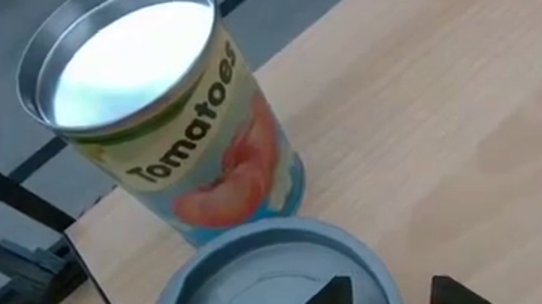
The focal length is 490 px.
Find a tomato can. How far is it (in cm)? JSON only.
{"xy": [168, 102], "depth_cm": 13.8}
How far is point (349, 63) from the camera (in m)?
0.256
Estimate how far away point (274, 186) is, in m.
0.200
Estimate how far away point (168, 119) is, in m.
0.143
